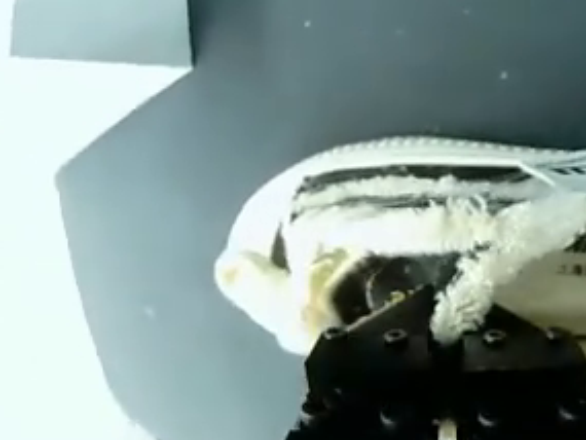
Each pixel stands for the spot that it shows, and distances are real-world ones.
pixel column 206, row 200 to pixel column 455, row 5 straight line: 208 mm
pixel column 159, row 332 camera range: 400 mm
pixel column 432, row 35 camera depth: 180 mm
